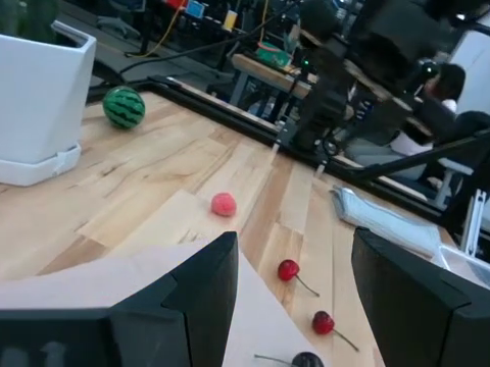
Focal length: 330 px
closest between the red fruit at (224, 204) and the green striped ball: the red fruit
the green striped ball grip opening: 5.8 centimeters
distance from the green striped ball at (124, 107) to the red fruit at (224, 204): 22.6 centimeters
